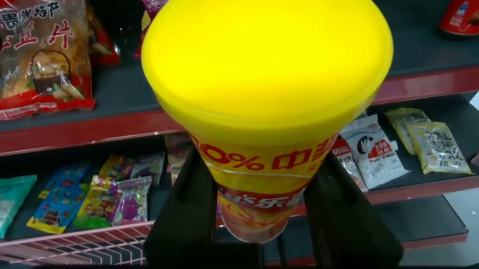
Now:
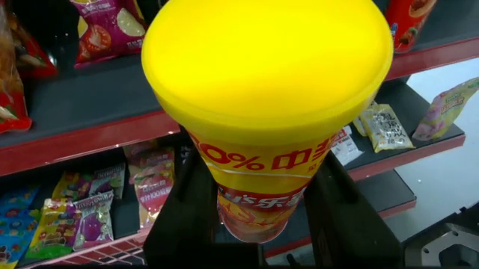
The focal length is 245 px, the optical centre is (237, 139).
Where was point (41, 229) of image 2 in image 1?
[87, 202]
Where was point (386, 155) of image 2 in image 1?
[436, 177]
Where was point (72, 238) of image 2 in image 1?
[112, 214]
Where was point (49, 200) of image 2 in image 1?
[97, 177]
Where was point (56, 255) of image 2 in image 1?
[97, 226]
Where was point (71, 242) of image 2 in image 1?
[111, 217]
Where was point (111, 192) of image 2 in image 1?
[150, 177]
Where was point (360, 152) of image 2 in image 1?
[405, 171]
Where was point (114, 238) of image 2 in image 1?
[148, 220]
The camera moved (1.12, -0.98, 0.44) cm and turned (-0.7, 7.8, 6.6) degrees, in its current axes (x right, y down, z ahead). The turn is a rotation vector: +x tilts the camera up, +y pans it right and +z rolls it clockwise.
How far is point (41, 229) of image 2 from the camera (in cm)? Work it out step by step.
Same point in image 1: (87, 202)
Lens distortion: small
Without the rotation = (87, 202) rotated by (0.7, -7.8, -6.6) degrees = (47, 225)
Disparity in x = 47 − 41 = 6 px, too small to triangulate
Estimated depth ≈ 66.2 cm
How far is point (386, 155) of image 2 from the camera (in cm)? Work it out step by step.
Same point in image 1: (436, 177)
Lens distortion: small
Without the rotation = (436, 177) rotated by (0.7, -7.8, -6.6) degrees = (388, 151)
Disparity in y = 151 − 155 = -4 px, too small to triangulate
Estimated depth ≈ 78.4 cm
